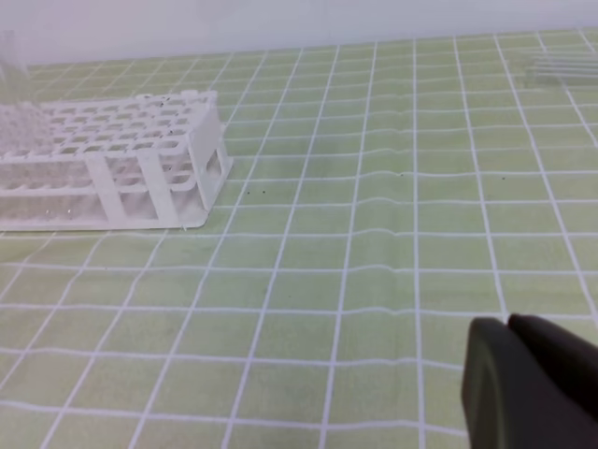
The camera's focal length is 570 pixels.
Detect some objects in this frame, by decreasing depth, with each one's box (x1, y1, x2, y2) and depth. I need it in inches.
clear plastic object: [520, 51, 598, 88], 23.3 in
clear plastic object: [0, 34, 233, 230], 15.9 in

